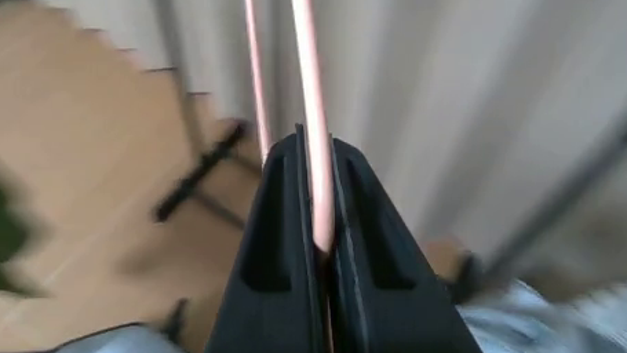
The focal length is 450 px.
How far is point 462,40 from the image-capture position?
0.781 meters

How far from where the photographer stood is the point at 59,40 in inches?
58.47

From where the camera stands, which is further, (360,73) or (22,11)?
(22,11)

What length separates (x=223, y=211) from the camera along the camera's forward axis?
120.4 centimetres

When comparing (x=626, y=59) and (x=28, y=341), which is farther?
(x=28, y=341)

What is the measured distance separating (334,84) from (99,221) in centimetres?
73.2

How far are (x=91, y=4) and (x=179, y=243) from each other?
29.13 inches

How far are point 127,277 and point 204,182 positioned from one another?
322 millimetres

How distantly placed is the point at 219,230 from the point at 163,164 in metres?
0.272

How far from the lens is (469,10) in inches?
28.41

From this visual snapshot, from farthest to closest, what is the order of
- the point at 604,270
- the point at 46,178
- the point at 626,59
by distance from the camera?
the point at 46,178, the point at 604,270, the point at 626,59

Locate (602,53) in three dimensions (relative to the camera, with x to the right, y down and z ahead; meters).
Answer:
(0.425, -0.182, 0.685)

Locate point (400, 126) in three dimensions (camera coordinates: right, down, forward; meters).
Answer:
(0.188, -0.111, 1.000)

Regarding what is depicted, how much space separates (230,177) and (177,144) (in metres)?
0.201

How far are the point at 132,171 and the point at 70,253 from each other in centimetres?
27.5

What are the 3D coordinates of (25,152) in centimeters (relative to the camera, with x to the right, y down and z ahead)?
(-86.9, -7.2, 128.2)

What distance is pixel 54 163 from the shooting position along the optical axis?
4.151 ft

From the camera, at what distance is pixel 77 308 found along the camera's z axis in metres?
1.072

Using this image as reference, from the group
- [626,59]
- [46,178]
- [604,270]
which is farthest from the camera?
[46,178]

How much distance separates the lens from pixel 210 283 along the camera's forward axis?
1113 mm

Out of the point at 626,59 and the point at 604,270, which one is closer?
the point at 626,59

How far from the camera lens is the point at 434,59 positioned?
81.2cm

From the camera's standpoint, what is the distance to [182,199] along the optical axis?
121.3 centimetres
